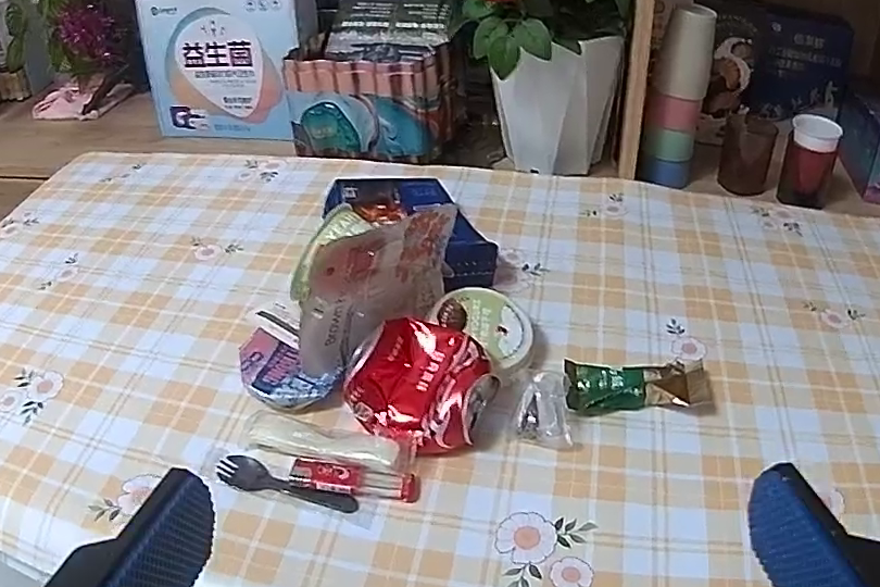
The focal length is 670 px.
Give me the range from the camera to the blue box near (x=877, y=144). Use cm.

78.4 cm

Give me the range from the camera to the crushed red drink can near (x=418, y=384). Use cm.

47.5 cm

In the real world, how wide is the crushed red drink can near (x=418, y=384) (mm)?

96 mm

